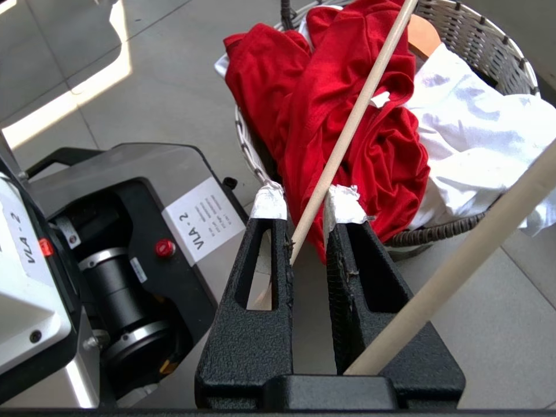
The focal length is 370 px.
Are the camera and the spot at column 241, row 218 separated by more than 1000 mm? no
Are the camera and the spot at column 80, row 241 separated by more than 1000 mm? no
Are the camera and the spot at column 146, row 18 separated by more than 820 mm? yes
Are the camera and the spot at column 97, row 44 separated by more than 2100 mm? no
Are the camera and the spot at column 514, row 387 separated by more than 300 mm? yes
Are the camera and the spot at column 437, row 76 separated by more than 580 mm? no
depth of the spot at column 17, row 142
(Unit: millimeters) 1012 mm
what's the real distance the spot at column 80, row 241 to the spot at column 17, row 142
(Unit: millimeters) 577 mm
